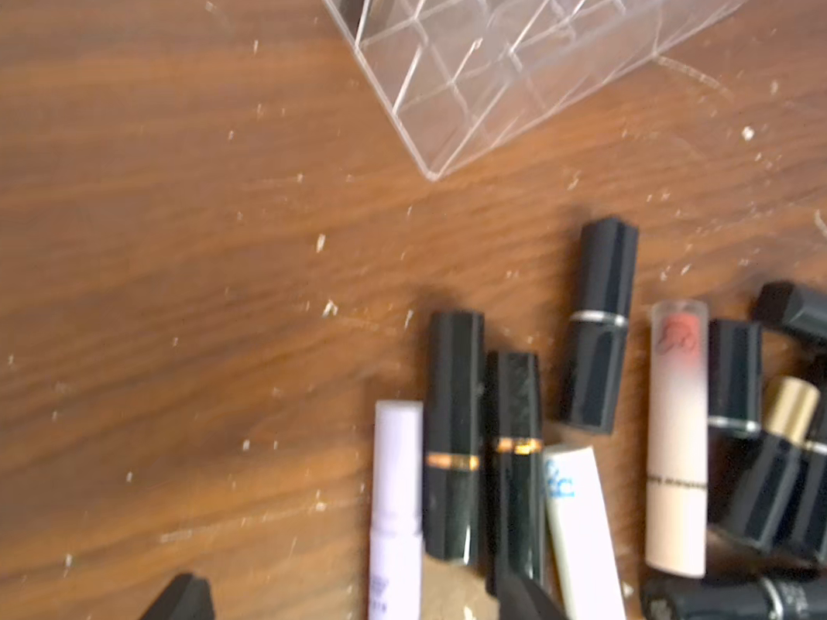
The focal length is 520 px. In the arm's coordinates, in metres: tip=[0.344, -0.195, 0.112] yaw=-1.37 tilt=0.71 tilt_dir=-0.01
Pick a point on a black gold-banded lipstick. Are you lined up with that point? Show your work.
Black gold-banded lipstick: pixel (454, 403)
Spot straight below the gripper: (303, 505)
Offset right in the image ≈ 0.049 m
Offset up in the image ≈ 0.032 m
Image right, in the arm's axes = (cos(yaw), sin(yaw)) = (cos(-1.37), sin(-1.37)) = (0.199, -0.980)
Image up, in the arm's axes = (-sin(yaw), cos(yaw)) = (0.980, 0.199)
Move = offset right × image right + offset up × image up = 0.049 × (0.199, -0.980) + 0.032 × (0.980, 0.199) = (0.041, -0.042) m
Goal = tip + move = (0.344, -0.195) + (0.041, -0.042) = (0.385, -0.237) m
Distance to move = √(0.041² + (-0.042)²) = 0.059 m
Lined up (within 0.02 m)? 0.059 ≥ 0.02, so no
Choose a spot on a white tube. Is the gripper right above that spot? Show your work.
White tube: pixel (573, 481)
Spot straight below the gripper: (303, 505)
Offset right in the image ≈ 0.091 m
Offset up in the image ≈ 0.007 m
Image right, in the arm's axes = (cos(yaw), sin(yaw)) = (cos(-1.37), sin(-1.37)) = (0.199, -0.980)
Image up, in the arm's axes = (-sin(yaw), cos(yaw)) = (0.980, 0.199)
Move = offset right × image right + offset up × image up = 0.091 × (0.199, -0.980) + 0.007 × (0.980, 0.199) = (0.025, -0.088) m
Goal = tip + move = (0.344, -0.195) + (0.025, -0.088) = (0.369, -0.283) m
Distance to move = √(0.025² + (-0.088)²) = 0.091 m
Lined up (within 0.02 m)? 0.091 ≥ 0.02, so no
